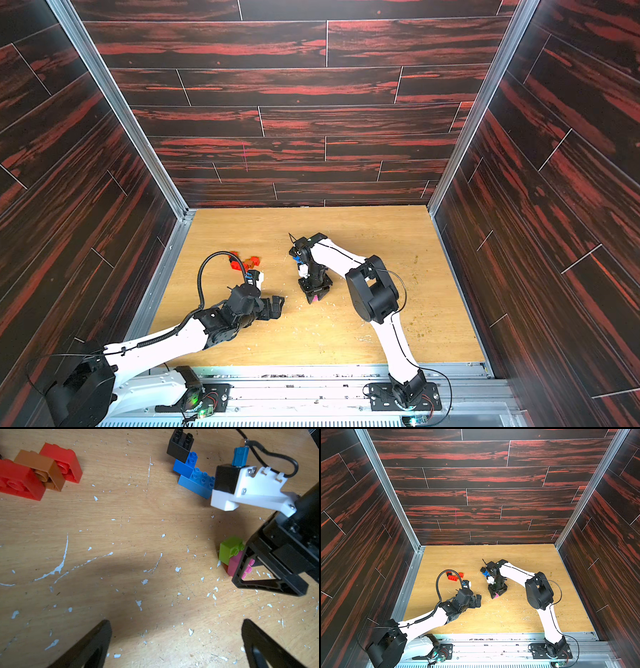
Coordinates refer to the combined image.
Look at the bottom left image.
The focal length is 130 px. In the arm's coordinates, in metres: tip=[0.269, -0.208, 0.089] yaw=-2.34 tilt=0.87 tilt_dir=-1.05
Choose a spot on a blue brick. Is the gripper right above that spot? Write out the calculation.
Blue brick: at (185, 466)
Going straight down, the gripper lands at: (152, 616)
Error right in the picture ≈ 0.034 m
Error up in the picture ≈ 0.205 m
Picture right, in the arm's axes = (cos(yaw), sin(yaw)) = (cos(-2.34), sin(-2.34)) = (-0.696, -0.718)
Picture up, in the arm's axes = (-sin(yaw), cos(yaw)) = (0.718, -0.696)
Move = error right × picture right + error up × picture up = 0.034 × (-0.696, -0.718) + 0.205 × (0.718, -0.696) = (0.124, -0.167) m
New position = tip + move = (0.269, -0.208) + (0.124, -0.167) = (0.393, -0.375) m
Distance to move = √(0.124² + (-0.167)²) = 0.208 m
Lined up (within 0.02 m)? 0.208 ≥ 0.02, so no
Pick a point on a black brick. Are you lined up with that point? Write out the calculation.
Black brick: at (180, 444)
Going straight down, the gripper lands at: (152, 616)
Error right in the picture ≈ 0.017 m
Error up in the picture ≈ 0.213 m
Picture right, in the arm's axes = (cos(yaw), sin(yaw)) = (cos(-2.34), sin(-2.34)) = (-0.696, -0.718)
Picture up, in the arm's axes = (-sin(yaw), cos(yaw)) = (0.718, -0.696)
Move = error right × picture right + error up × picture up = 0.017 × (-0.696, -0.718) + 0.213 × (0.718, -0.696) = (0.141, -0.160) m
New position = tip + move = (0.269, -0.208) + (0.141, -0.160) = (0.410, -0.368) m
Distance to move = √(0.141² + (-0.160)²) = 0.213 m
Lined up (within 0.02 m)? 0.213 ≥ 0.02, so no
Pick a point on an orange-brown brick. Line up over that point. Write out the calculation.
Orange-brown brick: at (39, 468)
Going straight down, the gripper lands at: (152, 616)
Error right in the picture ≈ -0.140 m
Error up in the picture ≈ 0.147 m
Picture right, in the arm's axes = (cos(yaw), sin(yaw)) = (cos(-2.34), sin(-2.34)) = (-0.696, -0.718)
Picture up, in the arm's axes = (-sin(yaw), cos(yaw)) = (0.718, -0.696)
Move = error right × picture right + error up × picture up = -0.140 × (-0.696, -0.718) + 0.147 × (0.718, -0.696) = (0.203, -0.002) m
New position = tip + move = (0.269, -0.208) + (0.203, -0.002) = (0.472, -0.210) m
Distance to move = √(0.203² + (-0.002)²) = 0.203 m
Lined up before the move (within 0.02 m)? 0.203 ≥ 0.02, so no
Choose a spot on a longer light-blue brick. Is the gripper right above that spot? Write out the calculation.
Longer light-blue brick: at (196, 483)
Going straight down, the gripper lands at: (152, 616)
Error right in the picture ≈ 0.063 m
Error up in the picture ≈ 0.196 m
Picture right, in the arm's axes = (cos(yaw), sin(yaw)) = (cos(-2.34), sin(-2.34)) = (-0.696, -0.718)
Picture up, in the arm's axes = (-sin(yaw), cos(yaw)) = (0.718, -0.696)
Move = error right × picture right + error up × picture up = 0.063 × (-0.696, -0.718) + 0.196 × (0.718, -0.696) = (0.097, -0.182) m
New position = tip + move = (0.269, -0.208) + (0.097, -0.182) = (0.366, -0.390) m
Distance to move = √(0.097² + (-0.182)²) = 0.206 m
Lined up (within 0.02 m)? 0.206 ≥ 0.02, so no
